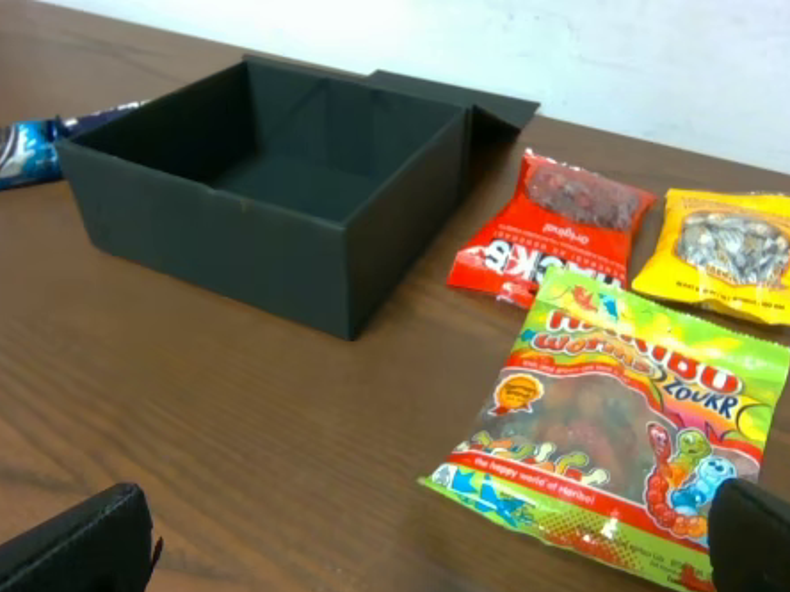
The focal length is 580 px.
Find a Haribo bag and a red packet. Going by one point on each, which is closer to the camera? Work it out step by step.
Haribo bag: at (625, 418), depth ~ 27.9 cm
Red packet: at (564, 224), depth ~ 38.7 cm
Compare the depths: 27.9 < 38.7
Closer: Haribo bag
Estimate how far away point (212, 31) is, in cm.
76.8
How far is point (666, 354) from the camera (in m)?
0.318
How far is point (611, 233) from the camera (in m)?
0.387
